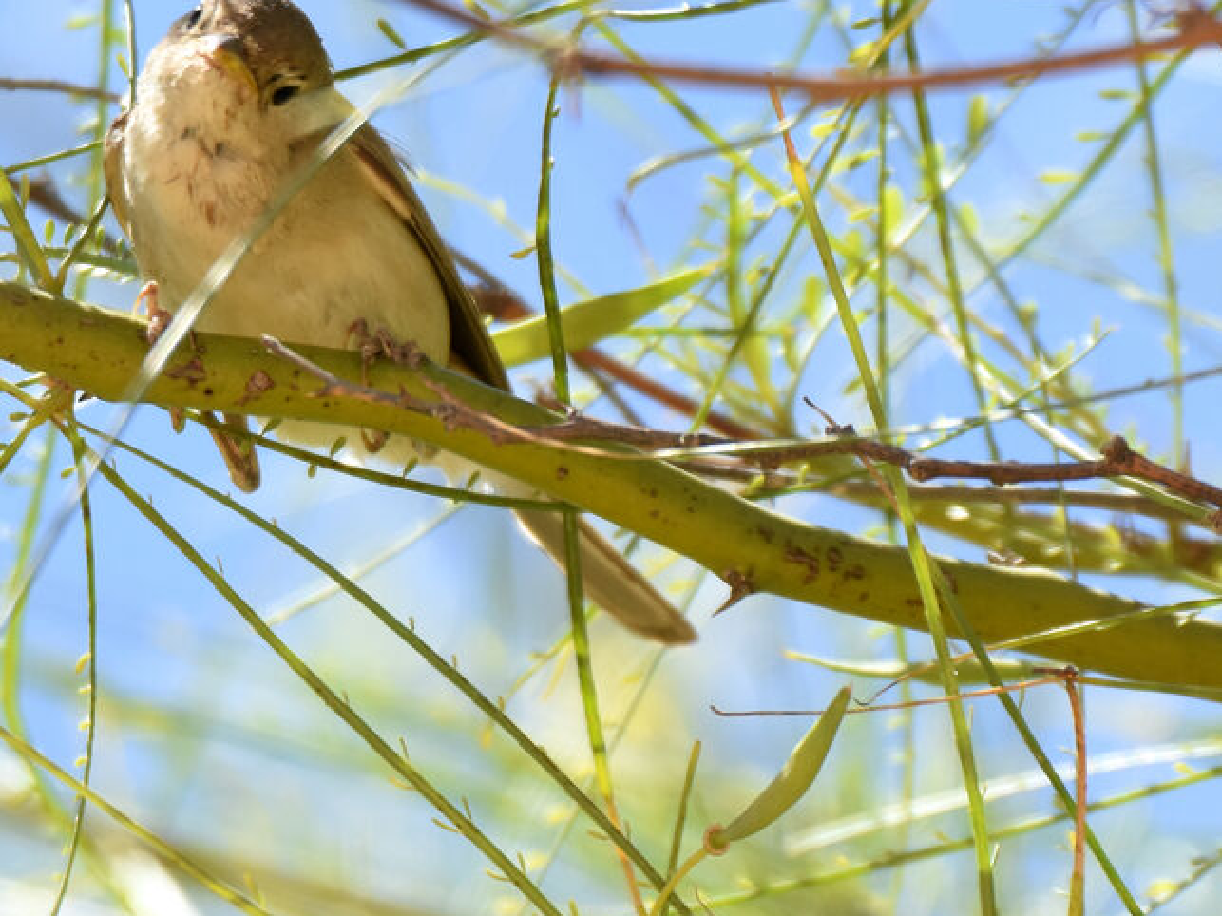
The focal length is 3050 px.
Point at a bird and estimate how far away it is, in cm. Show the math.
Pixel: (308, 238)
Edge pixels: (152, 50), (660, 641)
Apparent size = √((660 − 152)² + (641 − 50)²) = 779 px
Actual size ≈ 13.1 cm
Distance from the camera = focal length × actual size / apparent size = 3050 × 13.1 / 779 = 51.3 cm
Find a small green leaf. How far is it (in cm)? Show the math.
Pixel: (591, 320)
Edge pixels: (498, 354), (711, 268)
Apparent size = √((711 − 498)² + (354 − 268)²) = 230 px
Actual size ≈ 3.2 cm
Distance from the camera = focal length × actual size / apparent size = 3050 × 3.2 / 230 = 42.4 cm
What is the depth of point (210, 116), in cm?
50.6
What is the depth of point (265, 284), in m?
0.515
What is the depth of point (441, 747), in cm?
52.9
